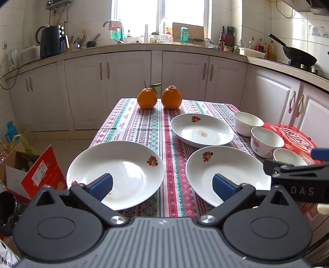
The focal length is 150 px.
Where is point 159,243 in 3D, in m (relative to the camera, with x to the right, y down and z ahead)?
(-0.001, 0.038, 0.046)

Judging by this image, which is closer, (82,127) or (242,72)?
(242,72)

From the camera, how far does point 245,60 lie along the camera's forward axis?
1.042m

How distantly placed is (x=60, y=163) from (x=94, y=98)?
0.625m

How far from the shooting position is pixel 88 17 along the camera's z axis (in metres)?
1.116

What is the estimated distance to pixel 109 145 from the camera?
12.84 inches

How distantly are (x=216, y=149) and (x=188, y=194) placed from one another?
0.419 feet

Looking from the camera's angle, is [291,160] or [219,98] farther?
[219,98]

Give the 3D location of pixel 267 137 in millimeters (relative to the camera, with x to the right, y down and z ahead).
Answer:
(315, -1, 384)

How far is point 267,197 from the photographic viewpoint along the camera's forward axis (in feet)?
0.228

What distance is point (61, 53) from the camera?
0.976m

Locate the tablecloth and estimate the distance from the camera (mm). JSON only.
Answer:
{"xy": [144, 128], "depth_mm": 458}

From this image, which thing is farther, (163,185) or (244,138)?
(244,138)

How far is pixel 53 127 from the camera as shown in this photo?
127.1cm

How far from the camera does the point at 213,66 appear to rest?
110.7 cm

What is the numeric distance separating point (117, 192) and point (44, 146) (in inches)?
59.30

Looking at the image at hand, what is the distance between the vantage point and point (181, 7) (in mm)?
1248

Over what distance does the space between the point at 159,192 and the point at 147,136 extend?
19.3cm
